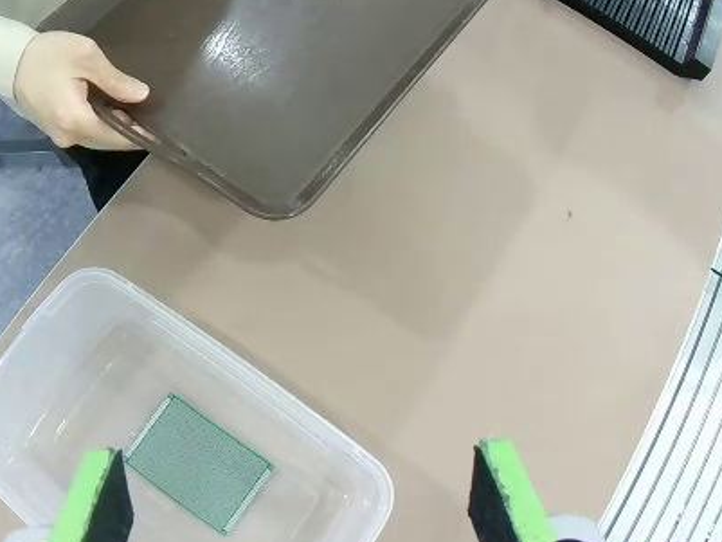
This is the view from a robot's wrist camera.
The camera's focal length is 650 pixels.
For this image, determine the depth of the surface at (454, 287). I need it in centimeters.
Depth: 64.5 centimeters.

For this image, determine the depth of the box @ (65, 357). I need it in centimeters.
Depth: 54.9 centimeters.

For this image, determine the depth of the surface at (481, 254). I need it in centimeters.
Depth: 66.0 centimeters.

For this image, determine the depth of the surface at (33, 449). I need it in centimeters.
Depth: 54.3 centimeters.

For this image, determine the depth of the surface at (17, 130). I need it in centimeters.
Depth: 153.5 centimeters.

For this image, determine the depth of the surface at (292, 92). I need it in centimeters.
Depth: 52.0 centimeters.

